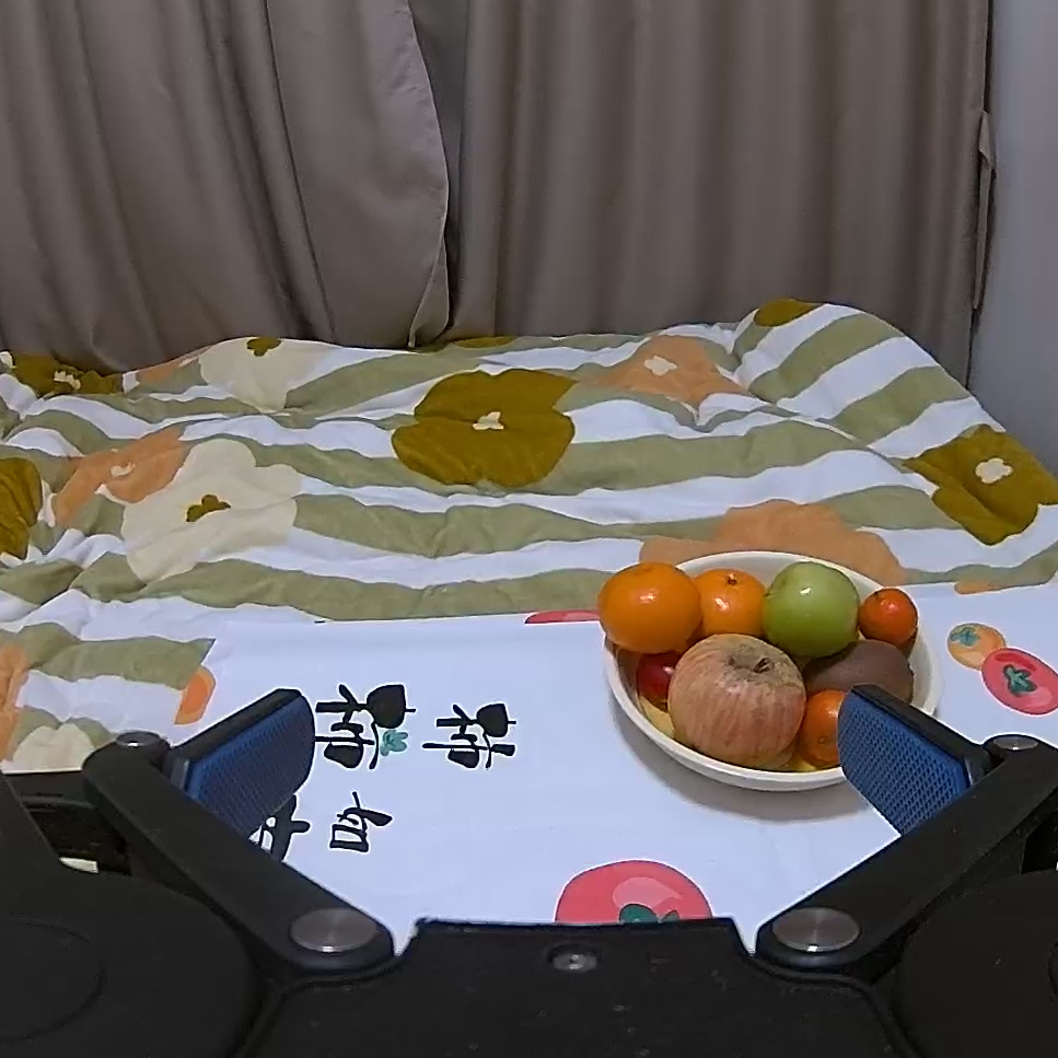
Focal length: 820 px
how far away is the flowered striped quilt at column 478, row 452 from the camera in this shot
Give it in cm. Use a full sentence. The distance between the lens and the flowered striped quilt at column 478, row 452 is 109 centimetres.
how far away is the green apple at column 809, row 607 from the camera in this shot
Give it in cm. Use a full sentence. The distance between the lens and the green apple at column 809, row 607 is 43 centimetres.
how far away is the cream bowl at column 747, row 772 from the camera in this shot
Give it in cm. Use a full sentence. The distance between the lens and the cream bowl at column 747, row 772 is 39 centimetres.
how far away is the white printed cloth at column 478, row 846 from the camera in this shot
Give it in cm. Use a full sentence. The distance between the lens and the white printed cloth at column 478, row 846 is 39 centimetres.
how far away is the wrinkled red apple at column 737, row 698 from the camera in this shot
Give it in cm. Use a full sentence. The distance between the lens and the wrinkled red apple at column 737, row 698 is 39 centimetres.
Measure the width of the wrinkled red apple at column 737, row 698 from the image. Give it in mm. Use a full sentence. The physical width of the wrinkled red apple at column 737, row 698 comes out to 70 millimetres.
